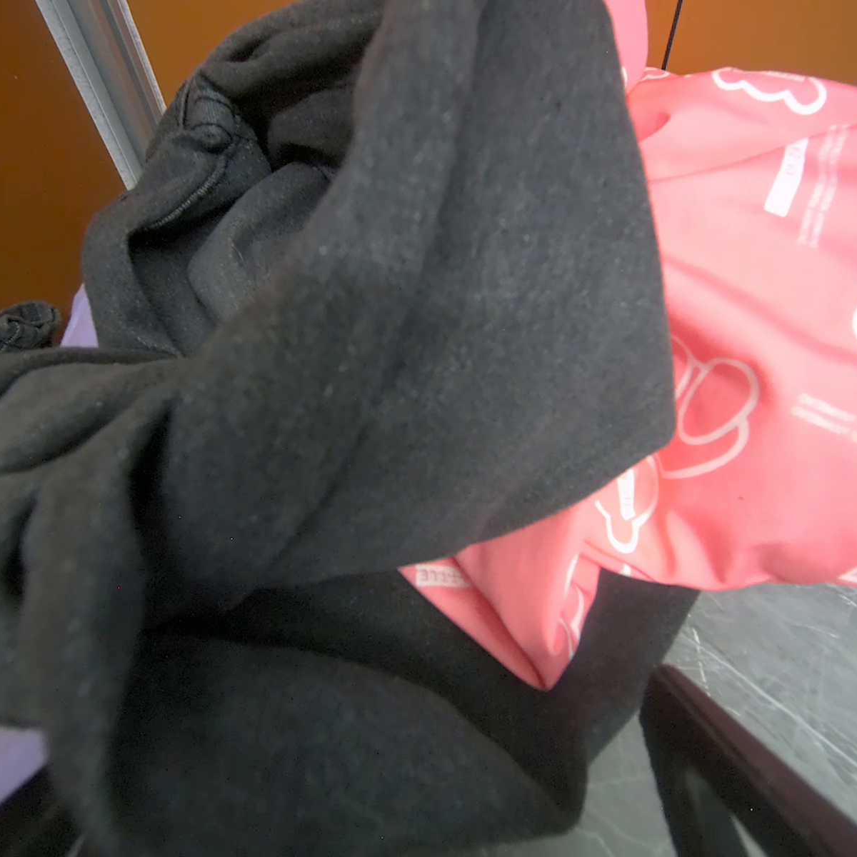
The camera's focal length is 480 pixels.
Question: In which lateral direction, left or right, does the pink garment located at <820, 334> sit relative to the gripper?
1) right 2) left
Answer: 1

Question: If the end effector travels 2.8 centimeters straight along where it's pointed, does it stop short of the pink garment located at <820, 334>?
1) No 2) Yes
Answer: 2

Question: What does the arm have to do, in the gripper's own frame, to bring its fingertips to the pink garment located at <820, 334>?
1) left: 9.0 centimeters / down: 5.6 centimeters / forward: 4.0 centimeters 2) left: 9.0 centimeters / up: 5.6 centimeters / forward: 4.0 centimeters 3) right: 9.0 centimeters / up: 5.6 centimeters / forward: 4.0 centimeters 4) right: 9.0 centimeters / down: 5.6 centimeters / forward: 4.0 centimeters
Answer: 3

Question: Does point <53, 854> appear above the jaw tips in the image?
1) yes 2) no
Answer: 2

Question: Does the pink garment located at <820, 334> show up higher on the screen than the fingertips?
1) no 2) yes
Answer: 2

